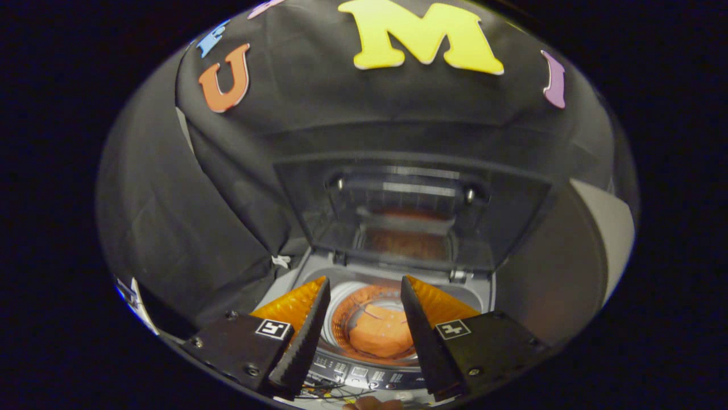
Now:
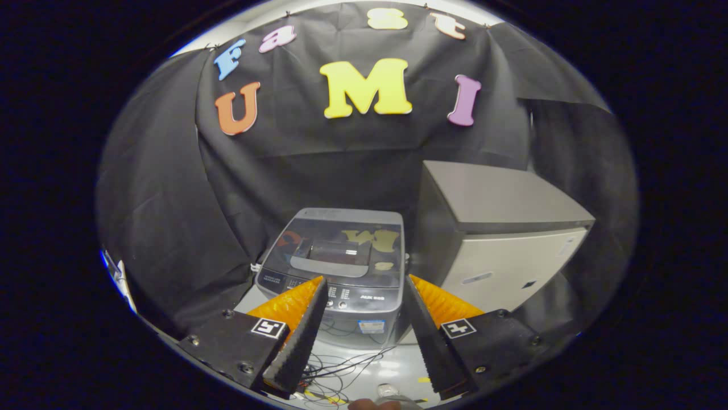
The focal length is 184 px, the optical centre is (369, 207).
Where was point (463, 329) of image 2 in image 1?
on the gripper
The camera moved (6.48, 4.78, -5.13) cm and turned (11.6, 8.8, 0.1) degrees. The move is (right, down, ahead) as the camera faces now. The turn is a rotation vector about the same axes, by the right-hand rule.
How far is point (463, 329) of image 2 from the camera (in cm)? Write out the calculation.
Match in image 1: it moves with the camera, so can't triangulate
Depth by eye ≈ 5.8 cm
